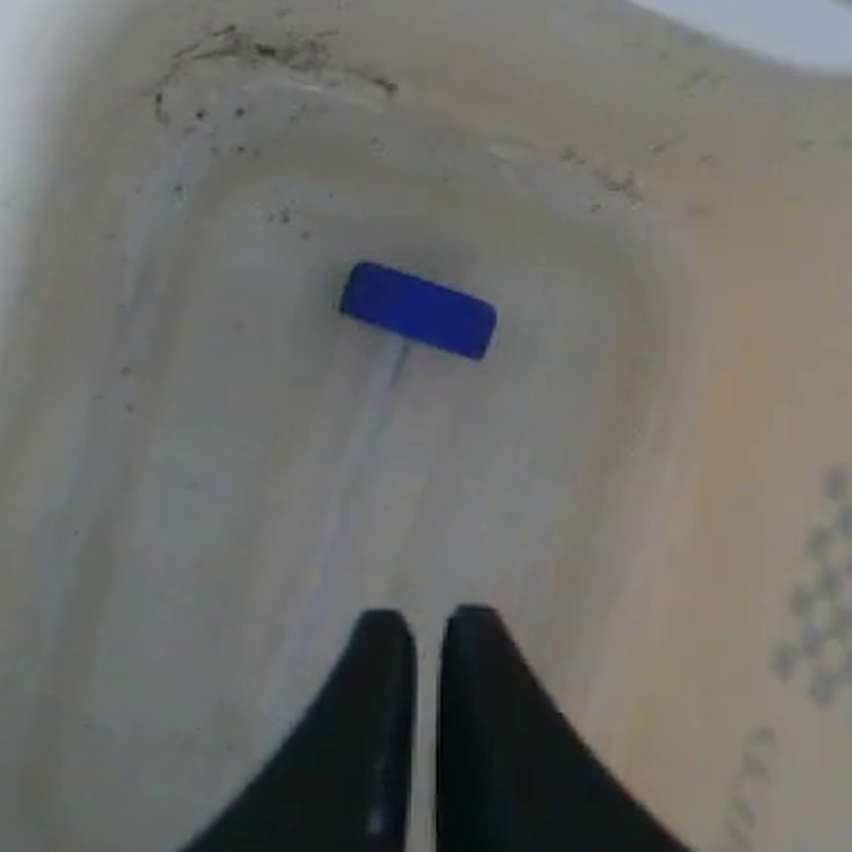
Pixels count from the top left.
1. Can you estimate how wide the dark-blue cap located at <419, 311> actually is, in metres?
0.013 m.
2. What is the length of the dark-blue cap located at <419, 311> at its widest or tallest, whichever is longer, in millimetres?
36 mm.
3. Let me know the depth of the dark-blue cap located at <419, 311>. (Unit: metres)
0.251 m.
